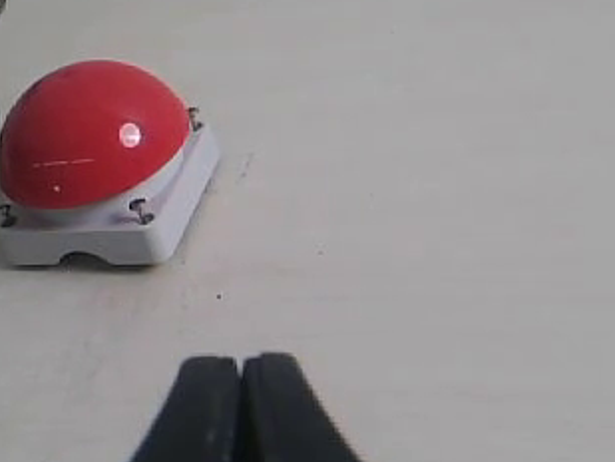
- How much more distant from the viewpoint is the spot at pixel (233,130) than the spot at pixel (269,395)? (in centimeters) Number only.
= 41.0
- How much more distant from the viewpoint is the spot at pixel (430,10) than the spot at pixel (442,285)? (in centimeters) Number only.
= 17.1
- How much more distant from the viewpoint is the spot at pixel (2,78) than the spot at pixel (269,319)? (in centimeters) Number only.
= 21.3
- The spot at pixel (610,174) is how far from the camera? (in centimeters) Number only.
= 43.2
